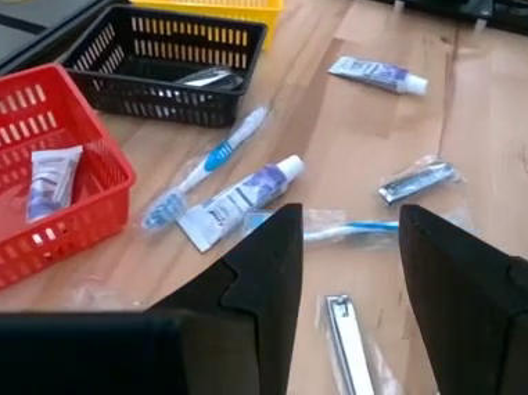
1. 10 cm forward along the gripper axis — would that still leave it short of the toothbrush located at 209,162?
Yes.
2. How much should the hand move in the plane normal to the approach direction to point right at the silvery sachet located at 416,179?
0.073 m to the right, then 0.092 m down.
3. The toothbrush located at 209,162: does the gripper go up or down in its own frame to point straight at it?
Down.
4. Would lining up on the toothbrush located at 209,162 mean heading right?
No.
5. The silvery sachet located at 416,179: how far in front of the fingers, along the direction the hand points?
0.239 m.
